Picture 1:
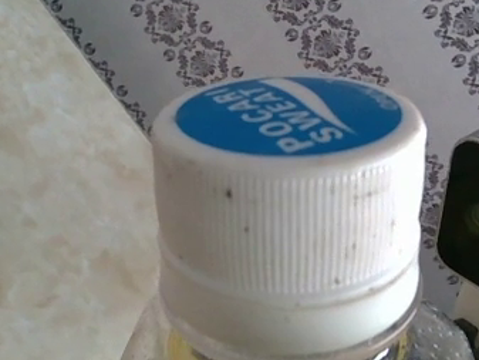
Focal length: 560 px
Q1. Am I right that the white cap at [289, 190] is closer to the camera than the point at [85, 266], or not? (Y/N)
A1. Y.

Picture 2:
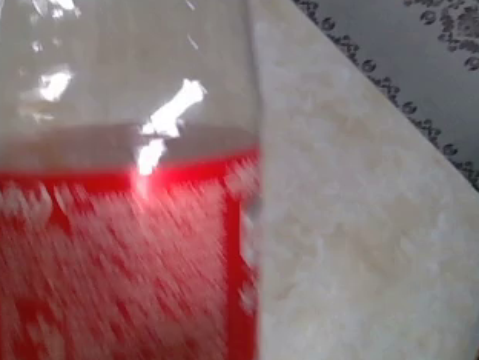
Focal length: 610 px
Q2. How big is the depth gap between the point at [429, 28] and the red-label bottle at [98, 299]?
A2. Approximately 49.0 cm.

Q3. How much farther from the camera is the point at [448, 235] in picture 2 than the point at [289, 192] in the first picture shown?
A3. 46.5 cm.

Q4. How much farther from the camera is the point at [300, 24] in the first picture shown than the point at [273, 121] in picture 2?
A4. 13.7 cm.

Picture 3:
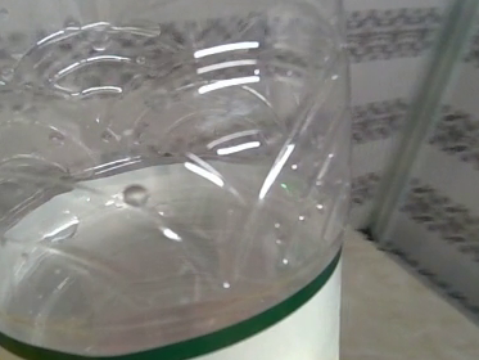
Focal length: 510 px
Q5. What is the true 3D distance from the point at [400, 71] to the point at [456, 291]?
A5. Approximately 36.8 cm.

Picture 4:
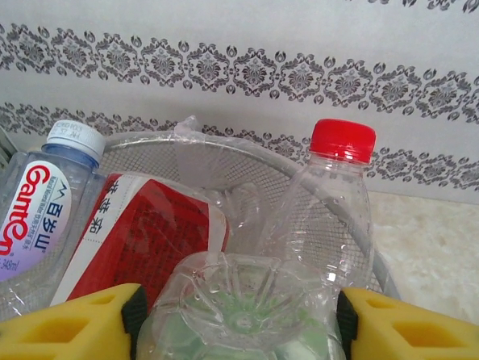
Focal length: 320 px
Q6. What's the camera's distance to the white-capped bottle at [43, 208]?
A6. Approximately 16.2 cm.

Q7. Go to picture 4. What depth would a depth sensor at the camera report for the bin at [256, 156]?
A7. Approximately 23.7 cm.

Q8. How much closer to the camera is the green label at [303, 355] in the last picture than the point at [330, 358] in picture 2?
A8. 30.2 cm.

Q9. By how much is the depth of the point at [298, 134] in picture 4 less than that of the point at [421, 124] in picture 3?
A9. 34.7 cm.

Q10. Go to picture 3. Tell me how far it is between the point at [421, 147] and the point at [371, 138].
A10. Approximately 9.6 cm.

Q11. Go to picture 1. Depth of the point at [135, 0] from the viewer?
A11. Approximately 63.7 cm.

